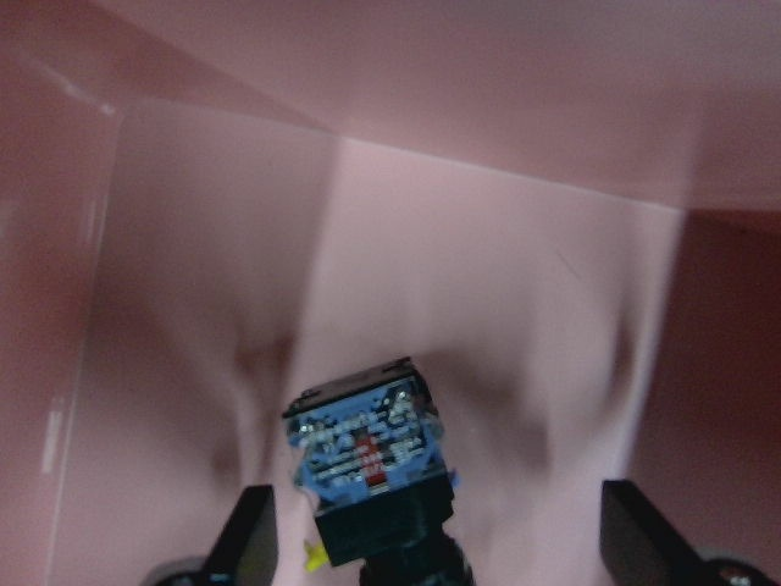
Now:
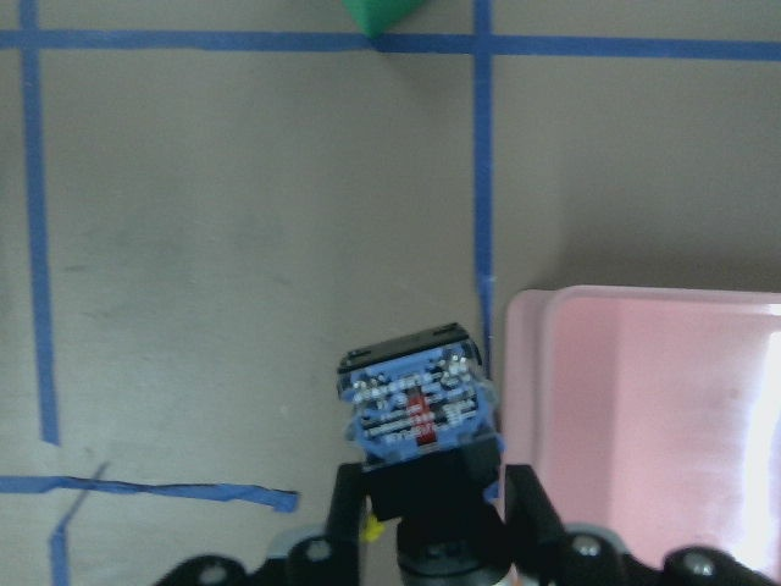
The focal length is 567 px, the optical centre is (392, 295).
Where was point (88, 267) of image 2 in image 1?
out of view
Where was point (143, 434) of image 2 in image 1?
out of view
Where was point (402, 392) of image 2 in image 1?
moved
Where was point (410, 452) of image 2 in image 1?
moved
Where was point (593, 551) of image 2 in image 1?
on the gripper
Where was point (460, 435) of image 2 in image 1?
moved
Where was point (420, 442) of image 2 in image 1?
moved
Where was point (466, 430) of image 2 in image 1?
moved
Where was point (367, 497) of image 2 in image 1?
on the gripper
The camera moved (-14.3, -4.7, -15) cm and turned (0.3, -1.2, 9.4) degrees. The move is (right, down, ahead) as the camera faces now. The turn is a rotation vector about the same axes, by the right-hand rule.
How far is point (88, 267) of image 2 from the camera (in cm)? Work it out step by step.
In image 1: out of view, so can't triangulate
Depth ≈ 30.4 cm
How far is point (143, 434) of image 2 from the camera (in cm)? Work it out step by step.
In image 1: out of view, so can't triangulate
Depth ≈ 31.1 cm
